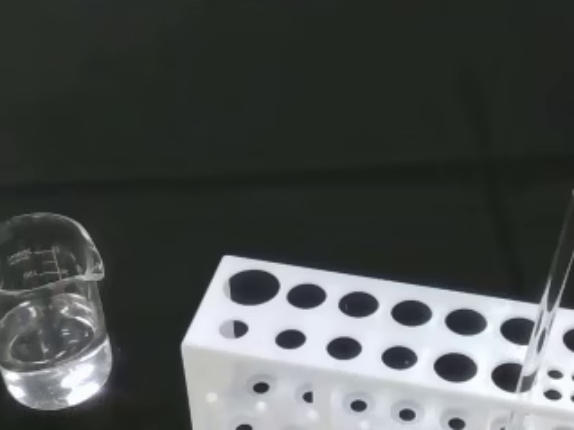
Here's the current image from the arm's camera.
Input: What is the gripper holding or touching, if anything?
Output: Can't tell; no gripper is in view
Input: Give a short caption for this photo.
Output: Beaker and white tube rack on a dark surface
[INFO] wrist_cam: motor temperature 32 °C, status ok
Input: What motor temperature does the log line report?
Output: 32 °C
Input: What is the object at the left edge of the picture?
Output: It is a clear beaker with some clear liquid in it.
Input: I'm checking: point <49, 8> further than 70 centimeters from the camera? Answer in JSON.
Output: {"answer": true}
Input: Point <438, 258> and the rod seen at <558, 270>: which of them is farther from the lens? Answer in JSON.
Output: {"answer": "point <438, 258>"}
